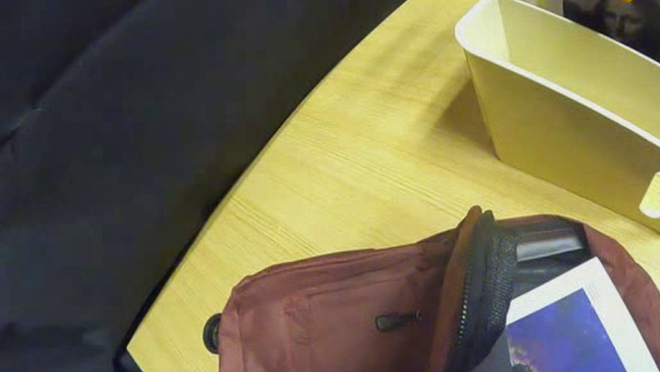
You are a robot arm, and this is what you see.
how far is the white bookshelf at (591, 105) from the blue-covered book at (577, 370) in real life 22.7 centimetres
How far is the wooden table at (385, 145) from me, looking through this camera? 51.3 centimetres
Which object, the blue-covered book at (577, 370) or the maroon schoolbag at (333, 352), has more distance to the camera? the maroon schoolbag
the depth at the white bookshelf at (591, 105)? 25.0 centimetres
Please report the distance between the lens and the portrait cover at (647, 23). 25.3 centimetres
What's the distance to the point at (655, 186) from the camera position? 33.1 centimetres
